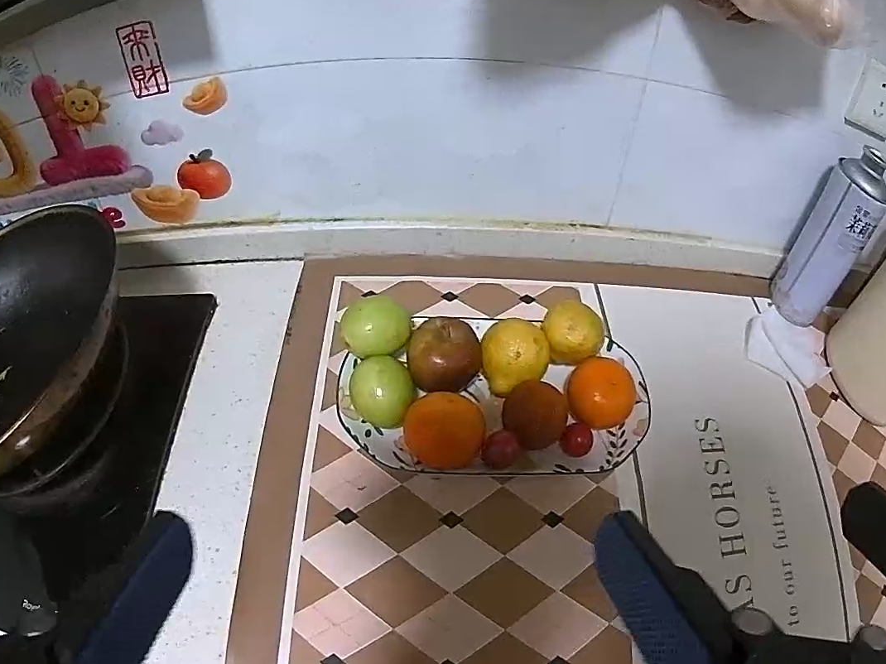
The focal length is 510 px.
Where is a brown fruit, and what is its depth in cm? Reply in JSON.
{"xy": [445, 345], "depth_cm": 41.6}
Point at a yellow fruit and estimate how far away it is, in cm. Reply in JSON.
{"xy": [513, 348], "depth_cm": 41.1}
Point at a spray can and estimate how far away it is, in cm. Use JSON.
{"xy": [812, 281], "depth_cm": 44.4}
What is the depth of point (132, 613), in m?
0.078
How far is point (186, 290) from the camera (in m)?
0.562
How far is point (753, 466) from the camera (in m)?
0.398
